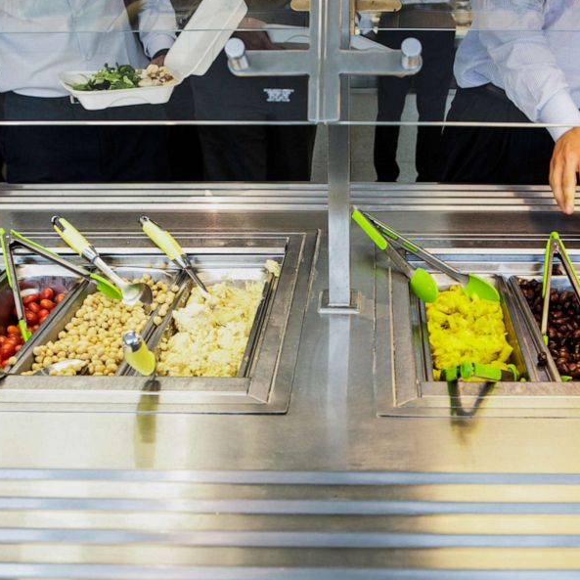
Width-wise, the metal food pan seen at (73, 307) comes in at 0.16 m.
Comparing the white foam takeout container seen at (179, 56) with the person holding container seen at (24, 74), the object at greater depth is the person holding container.
